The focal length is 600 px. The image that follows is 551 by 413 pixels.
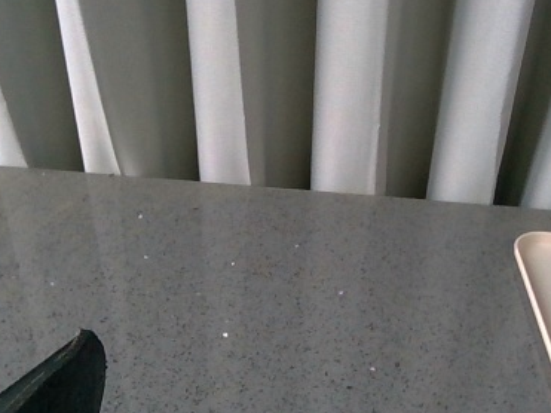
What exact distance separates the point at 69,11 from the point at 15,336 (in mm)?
313

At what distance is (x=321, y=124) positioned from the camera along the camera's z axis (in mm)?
636

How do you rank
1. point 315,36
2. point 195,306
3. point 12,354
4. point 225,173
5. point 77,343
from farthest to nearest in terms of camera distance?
point 225,173, point 315,36, point 195,306, point 12,354, point 77,343

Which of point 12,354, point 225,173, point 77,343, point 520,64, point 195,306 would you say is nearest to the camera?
point 77,343

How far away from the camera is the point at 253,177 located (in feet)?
2.23

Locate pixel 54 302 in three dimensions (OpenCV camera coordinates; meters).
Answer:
(-0.185, 0.080, 0.494)

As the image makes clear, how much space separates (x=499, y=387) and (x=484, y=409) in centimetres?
2.6

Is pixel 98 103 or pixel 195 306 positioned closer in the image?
pixel 195 306

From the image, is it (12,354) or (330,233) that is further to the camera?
(330,233)

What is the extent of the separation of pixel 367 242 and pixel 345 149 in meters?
0.12

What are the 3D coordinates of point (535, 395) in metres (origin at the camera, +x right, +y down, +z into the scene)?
(0.183, 0.134, 0.408)

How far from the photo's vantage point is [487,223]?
0.61 meters

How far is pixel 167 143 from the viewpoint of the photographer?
2.335 ft

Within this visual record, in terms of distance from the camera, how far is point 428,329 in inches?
18.49

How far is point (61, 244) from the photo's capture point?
57.2 cm

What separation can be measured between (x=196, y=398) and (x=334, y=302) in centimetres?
15.0

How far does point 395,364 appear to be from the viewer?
0.43 m

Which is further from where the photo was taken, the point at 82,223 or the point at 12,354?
the point at 82,223

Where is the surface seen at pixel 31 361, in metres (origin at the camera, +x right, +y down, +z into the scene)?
(-0.179, 0.114, 0.433)

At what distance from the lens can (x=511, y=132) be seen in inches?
25.40

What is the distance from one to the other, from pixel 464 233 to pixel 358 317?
17.9 centimetres

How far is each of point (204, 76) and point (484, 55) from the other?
0.910 feet

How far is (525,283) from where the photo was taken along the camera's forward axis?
0.51 m
